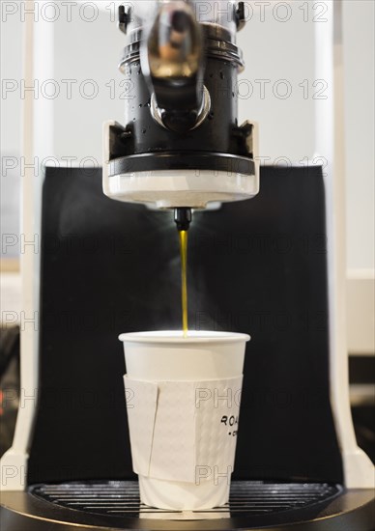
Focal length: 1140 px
Query: what length is the paper cup rim near (184, 340)
A rough figure will do. Spell it out.
Result: Nine centimetres.
Query: Which one's longer overall, the coffee stream near (184, 278) or the white paper cup near (183, 414)?
Result: The white paper cup.
Query: How far does the drip tray near (238, 501) extend at its longest? A rough figure will do. Spell it out.
Result: Twenty-one centimetres.
Query: The paper cup rim near (184, 340) is how far from the camera? A rough figure will do. Spell it out.
Result: Seventy-five centimetres.
Query: Find the depth of the coffee stream near (184, 278). A rough figure will do. Spell it out.
Result: Eighty-one centimetres.
Query: distance from camera to the white paper cup near (183, 414)? A rough figure will do. Spell it out.
Result: Seventy-five centimetres.
